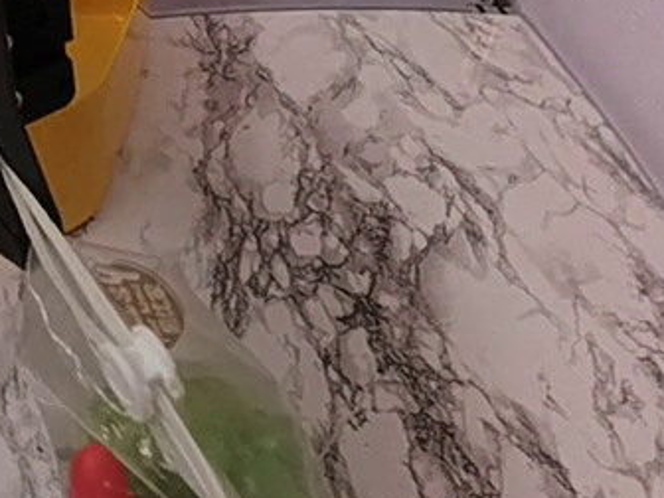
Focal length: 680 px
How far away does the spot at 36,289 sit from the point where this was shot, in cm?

13.9 cm.

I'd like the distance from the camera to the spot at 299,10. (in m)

0.650 m.

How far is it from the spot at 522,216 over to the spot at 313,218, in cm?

16.7 cm.

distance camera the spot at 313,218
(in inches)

18.6 in.

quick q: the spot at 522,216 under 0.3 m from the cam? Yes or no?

No.

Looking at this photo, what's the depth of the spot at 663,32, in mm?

570 mm.

